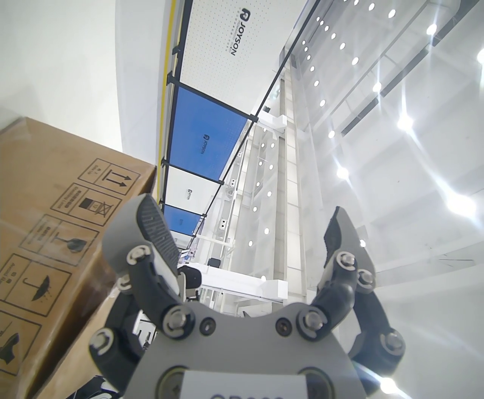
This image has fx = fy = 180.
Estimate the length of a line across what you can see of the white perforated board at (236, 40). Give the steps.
Actual size ~ 94.5 cm
Edges: (189, 20), (278, 58)
Apparent size = sqrt((278 - 189)**2 + (58 - 20)**2) = 97 px
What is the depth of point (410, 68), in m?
3.658
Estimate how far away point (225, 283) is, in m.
4.641
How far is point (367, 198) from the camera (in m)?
4.053
